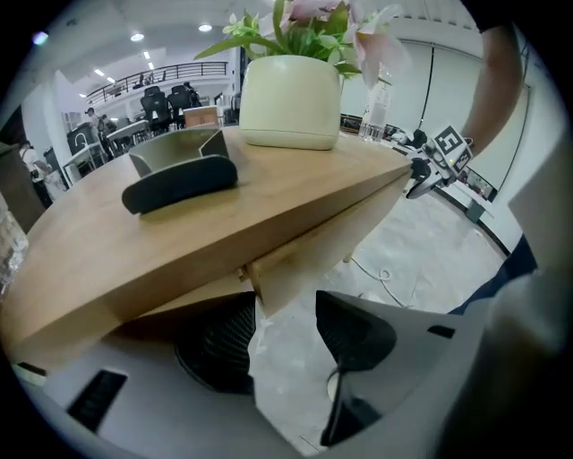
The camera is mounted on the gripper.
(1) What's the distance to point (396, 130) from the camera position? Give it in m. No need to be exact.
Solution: Approximately 1.87 m.
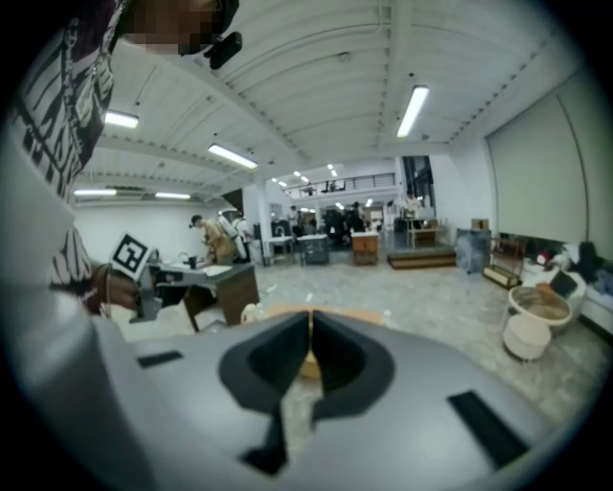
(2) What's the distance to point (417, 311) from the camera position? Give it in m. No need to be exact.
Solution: Approximately 1.40 m.
